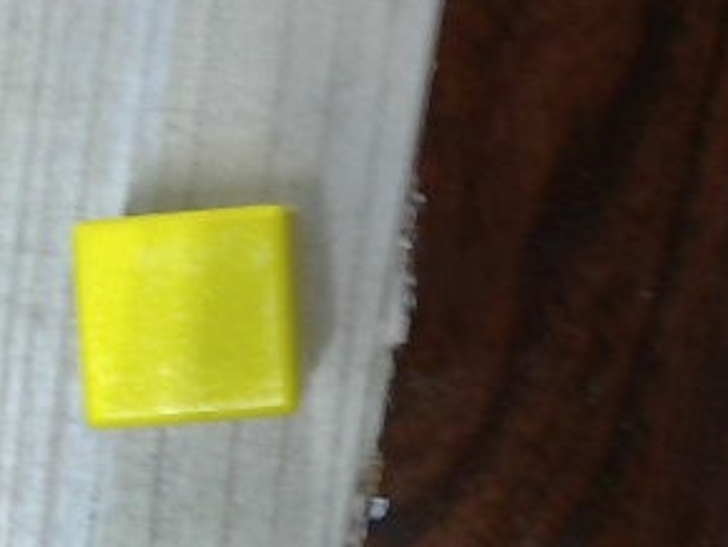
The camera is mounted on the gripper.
estimated width of the yellow block near (184, 292): 0.048 metres
